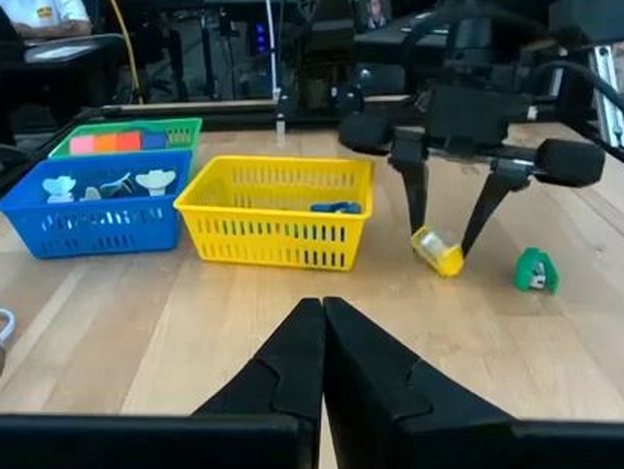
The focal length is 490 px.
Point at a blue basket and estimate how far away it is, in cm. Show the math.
Location: (128, 223)
Edge pixels: (2, 211), (173, 199)
Span in the image = √((173 - 2)² + (211 - 199)²) = 171 px
Physical span ≈ 13.9 cm
Depth = focal length × physical span / span in the image = 490 × 13.9 / 171 = 39.8 cm
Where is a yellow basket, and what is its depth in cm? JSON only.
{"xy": [240, 189], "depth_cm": 48.1}
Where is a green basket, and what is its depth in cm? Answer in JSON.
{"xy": [183, 128], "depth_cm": 58.6}
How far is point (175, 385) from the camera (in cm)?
28.8
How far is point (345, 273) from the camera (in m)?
0.381
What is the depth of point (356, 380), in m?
0.074
